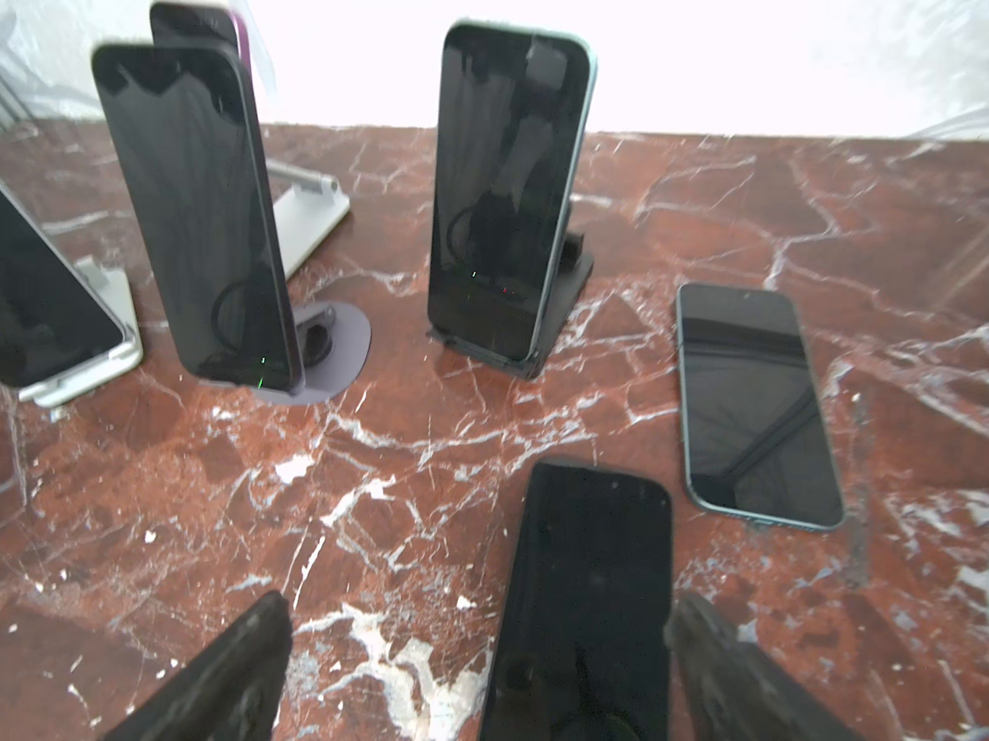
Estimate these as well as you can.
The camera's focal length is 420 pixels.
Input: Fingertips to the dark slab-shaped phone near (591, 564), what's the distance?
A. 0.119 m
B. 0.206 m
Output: A
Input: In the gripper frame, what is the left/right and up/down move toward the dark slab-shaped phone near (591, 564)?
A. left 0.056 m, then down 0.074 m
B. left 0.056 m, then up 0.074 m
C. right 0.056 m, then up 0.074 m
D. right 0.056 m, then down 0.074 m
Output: D
